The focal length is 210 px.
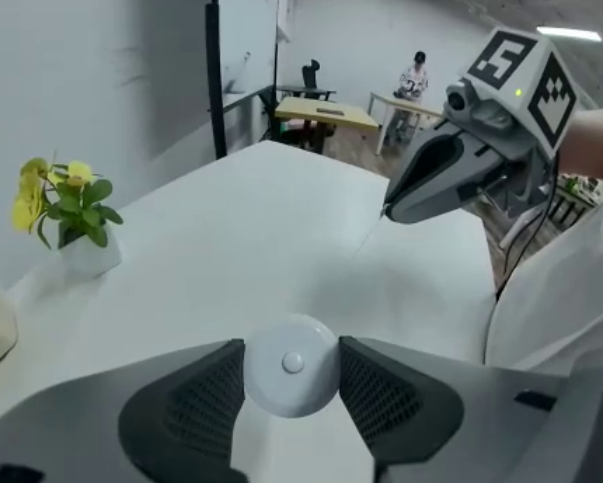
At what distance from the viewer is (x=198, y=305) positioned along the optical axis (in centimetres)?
21.1

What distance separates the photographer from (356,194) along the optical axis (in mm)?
412

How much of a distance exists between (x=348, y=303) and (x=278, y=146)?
0.48 meters

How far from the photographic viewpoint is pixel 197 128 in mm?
959

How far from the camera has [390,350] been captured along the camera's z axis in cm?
9.3

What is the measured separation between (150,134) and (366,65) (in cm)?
417.0

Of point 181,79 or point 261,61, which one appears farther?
point 261,61

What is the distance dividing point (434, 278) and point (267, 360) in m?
0.27

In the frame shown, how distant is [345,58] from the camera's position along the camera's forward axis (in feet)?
10.04

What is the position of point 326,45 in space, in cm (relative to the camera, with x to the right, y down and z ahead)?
(49.7, -352.9, 294.1)

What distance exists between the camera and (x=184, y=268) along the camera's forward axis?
24.1 centimetres

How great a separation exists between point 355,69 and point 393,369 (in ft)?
15.05

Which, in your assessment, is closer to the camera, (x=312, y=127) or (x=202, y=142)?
(x=202, y=142)

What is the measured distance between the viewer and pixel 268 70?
117.1cm

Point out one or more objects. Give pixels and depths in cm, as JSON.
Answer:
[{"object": "round tape measure", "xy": [290, 368], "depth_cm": 10.5}]

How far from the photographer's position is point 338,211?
0.36m

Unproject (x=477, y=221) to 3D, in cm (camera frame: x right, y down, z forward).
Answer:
(40.2, -4.2, 40.5)

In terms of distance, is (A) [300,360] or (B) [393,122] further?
(B) [393,122]
